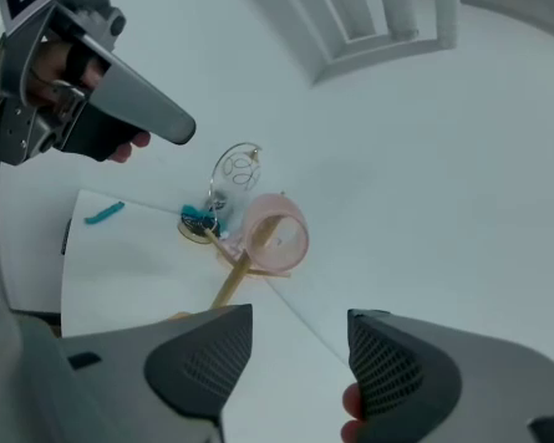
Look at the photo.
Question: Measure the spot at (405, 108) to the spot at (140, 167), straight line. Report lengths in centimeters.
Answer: Roughly 94.2 cm in a straight line.

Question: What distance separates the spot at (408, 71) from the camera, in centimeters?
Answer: About 51.0 cm.

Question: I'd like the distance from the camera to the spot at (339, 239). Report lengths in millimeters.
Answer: 572 mm from the camera.

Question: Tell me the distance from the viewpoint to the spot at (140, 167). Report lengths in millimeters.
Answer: Roughly 560 mm.

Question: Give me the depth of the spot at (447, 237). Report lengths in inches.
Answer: Roughly 15.4 in.

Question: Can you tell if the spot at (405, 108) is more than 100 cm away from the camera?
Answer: No.

